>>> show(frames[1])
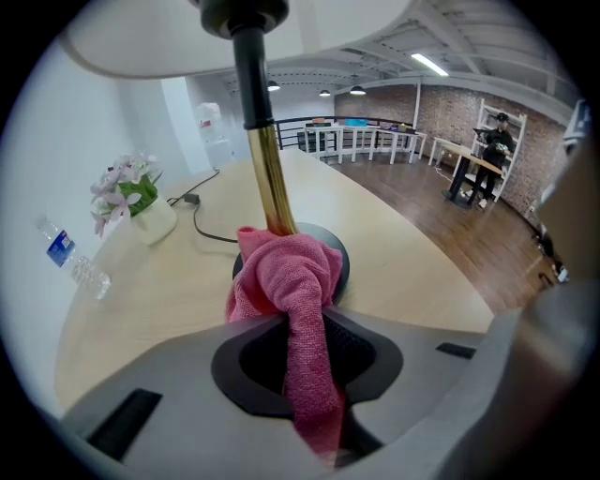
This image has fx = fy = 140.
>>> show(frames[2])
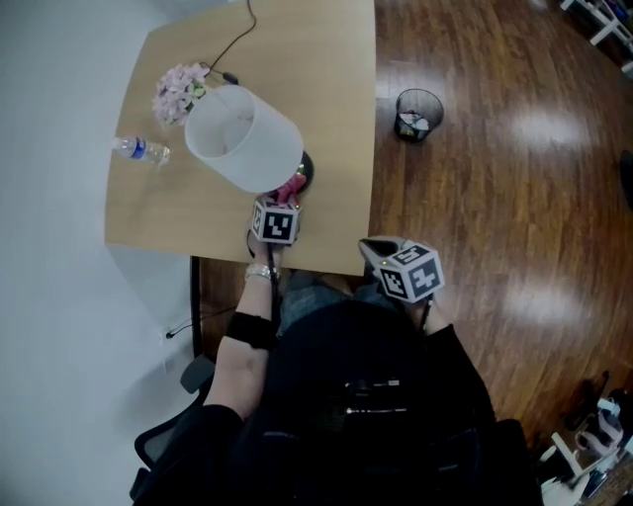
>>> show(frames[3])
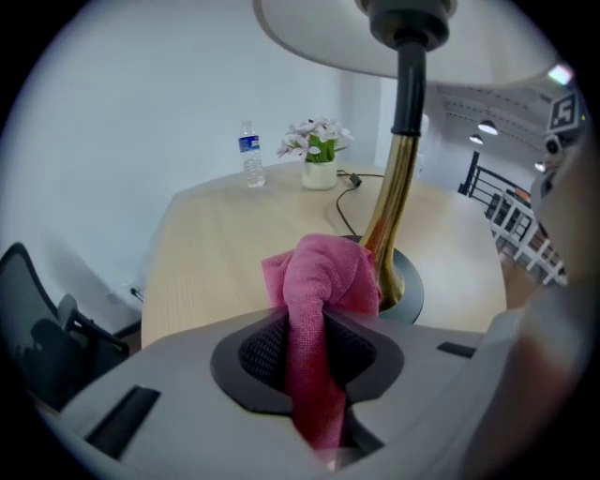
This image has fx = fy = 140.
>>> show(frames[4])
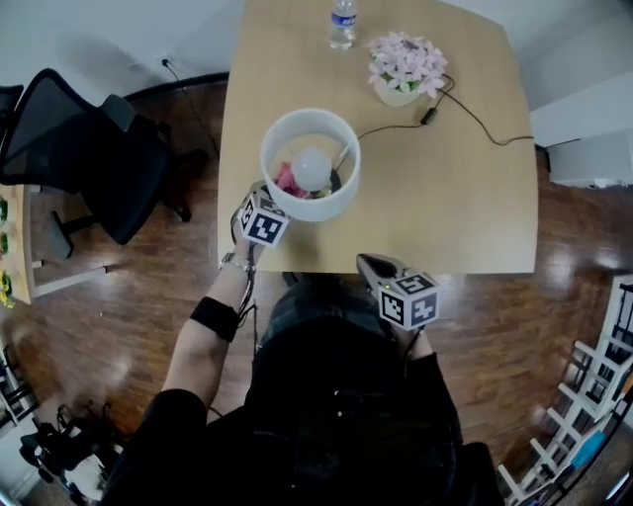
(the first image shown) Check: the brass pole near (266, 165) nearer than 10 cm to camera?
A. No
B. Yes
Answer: B. Yes
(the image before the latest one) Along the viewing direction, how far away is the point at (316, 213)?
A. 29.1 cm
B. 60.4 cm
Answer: A. 29.1 cm
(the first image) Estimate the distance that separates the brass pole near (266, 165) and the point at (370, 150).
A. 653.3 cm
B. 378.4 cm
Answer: B. 378.4 cm
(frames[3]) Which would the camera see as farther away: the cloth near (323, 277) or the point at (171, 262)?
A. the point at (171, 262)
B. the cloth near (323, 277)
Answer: A. the point at (171, 262)
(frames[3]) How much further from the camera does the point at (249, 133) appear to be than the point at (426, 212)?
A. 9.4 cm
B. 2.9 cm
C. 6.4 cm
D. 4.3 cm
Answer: C. 6.4 cm
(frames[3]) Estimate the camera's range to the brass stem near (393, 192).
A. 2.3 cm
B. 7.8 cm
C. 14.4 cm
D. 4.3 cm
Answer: B. 7.8 cm
